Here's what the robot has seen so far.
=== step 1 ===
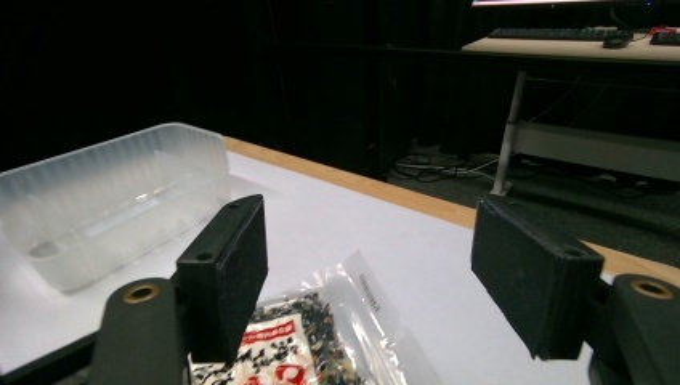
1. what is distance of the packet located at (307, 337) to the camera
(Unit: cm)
26.5 centimetres
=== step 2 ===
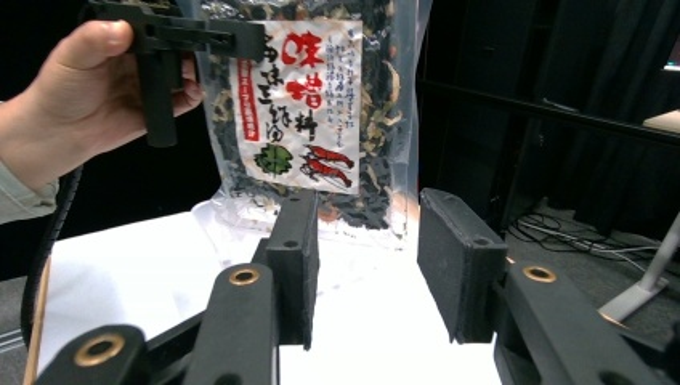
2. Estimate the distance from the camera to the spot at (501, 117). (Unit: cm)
150.4 centimetres
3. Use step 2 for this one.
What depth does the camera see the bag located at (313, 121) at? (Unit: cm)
24.9 centimetres
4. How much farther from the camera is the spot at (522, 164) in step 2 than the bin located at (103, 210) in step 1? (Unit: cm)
110.7 centimetres
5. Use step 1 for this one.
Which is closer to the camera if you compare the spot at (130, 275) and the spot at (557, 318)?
The spot at (557, 318)
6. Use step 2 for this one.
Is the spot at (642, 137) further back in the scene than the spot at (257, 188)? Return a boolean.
True
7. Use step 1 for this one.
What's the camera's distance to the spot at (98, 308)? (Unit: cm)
32.3 centimetres
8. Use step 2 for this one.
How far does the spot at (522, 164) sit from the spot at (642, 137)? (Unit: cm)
68.7 centimetres
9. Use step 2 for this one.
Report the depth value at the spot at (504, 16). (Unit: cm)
137.4 centimetres
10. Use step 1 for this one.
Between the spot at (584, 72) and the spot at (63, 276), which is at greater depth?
The spot at (584, 72)
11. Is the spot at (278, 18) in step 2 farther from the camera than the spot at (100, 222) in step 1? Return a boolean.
False
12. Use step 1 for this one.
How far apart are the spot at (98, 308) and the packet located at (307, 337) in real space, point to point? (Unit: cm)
20.9 centimetres
